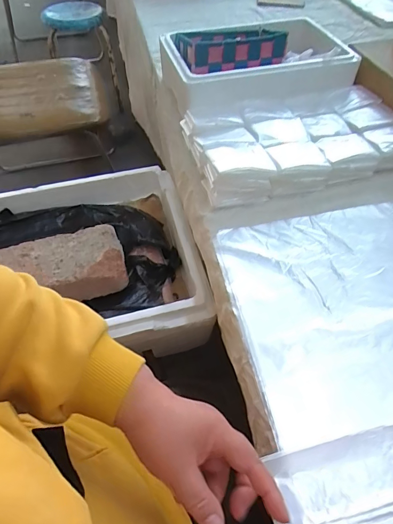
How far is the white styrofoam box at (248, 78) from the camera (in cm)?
65.7
